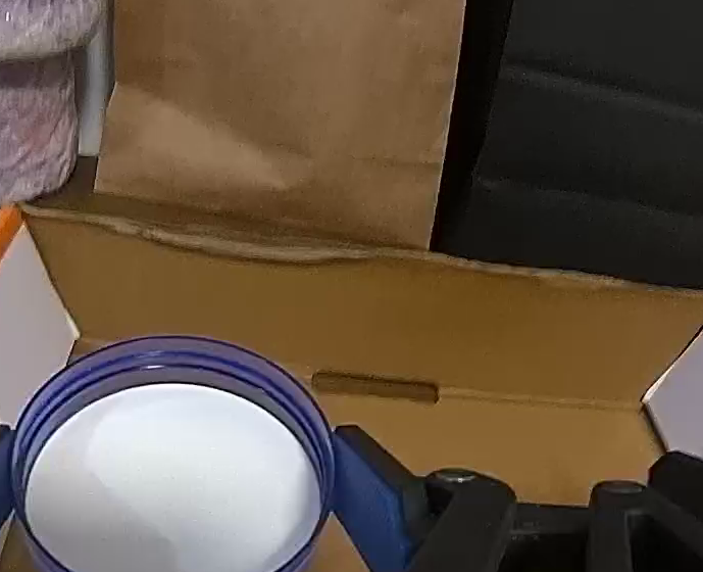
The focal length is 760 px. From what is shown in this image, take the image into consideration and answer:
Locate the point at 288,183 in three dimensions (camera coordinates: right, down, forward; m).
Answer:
(-0.036, -0.059, 0.436)

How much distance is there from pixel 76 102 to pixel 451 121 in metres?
0.234

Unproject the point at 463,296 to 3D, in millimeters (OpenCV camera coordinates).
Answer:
(48, 5, 320)

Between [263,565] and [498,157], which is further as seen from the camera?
[498,157]

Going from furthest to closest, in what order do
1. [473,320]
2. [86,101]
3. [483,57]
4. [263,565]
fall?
[86,101] > [483,57] > [473,320] > [263,565]

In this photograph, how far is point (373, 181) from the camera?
44.1 cm

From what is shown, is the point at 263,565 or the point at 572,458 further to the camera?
the point at 572,458

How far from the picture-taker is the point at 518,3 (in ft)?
1.200

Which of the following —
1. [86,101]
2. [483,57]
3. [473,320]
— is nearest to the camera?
[473,320]

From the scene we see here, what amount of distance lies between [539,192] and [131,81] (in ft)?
0.815

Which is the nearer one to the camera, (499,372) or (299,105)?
(499,372)

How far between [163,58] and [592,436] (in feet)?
1.022

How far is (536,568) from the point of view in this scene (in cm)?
10.1

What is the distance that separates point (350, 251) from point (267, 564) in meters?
0.185

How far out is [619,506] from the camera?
98mm

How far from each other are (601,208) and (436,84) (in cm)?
11.9

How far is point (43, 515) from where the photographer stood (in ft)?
0.421

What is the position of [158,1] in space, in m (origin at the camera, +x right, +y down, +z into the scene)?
(-0.106, -0.164, 0.407)

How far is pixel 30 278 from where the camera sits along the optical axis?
0.911 ft

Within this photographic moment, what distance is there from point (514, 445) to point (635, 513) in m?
0.237

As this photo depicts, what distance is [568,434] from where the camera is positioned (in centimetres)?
34.2

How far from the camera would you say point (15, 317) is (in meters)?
0.260

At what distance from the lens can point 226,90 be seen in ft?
1.388
